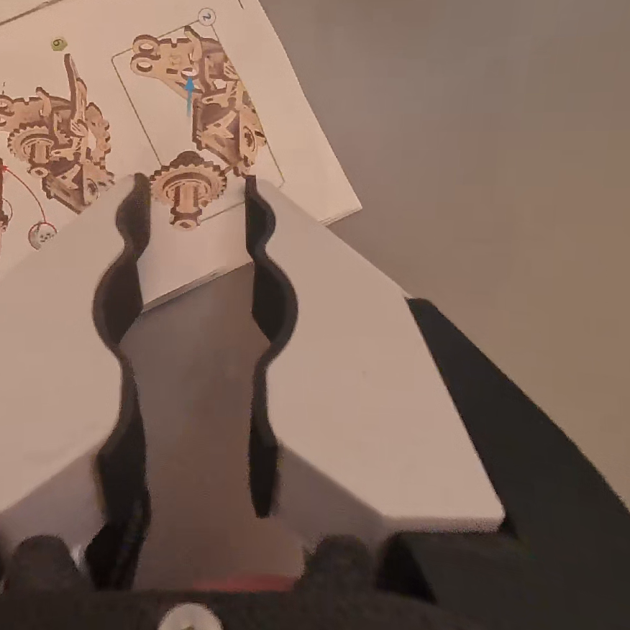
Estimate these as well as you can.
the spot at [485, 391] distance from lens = 87 millimetres
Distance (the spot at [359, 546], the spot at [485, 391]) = 31 millimetres
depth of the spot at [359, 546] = 65 millimetres
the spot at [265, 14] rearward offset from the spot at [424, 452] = 75 millimetres
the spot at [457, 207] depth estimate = 166 millimetres
